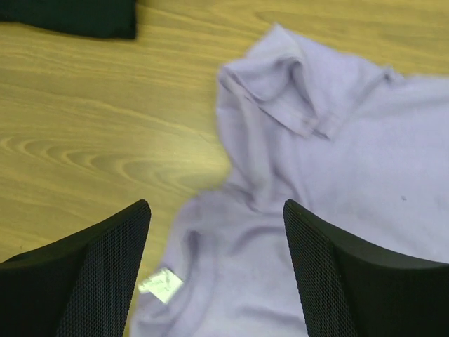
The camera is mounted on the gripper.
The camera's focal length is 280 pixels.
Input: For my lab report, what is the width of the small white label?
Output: 28 mm or so.
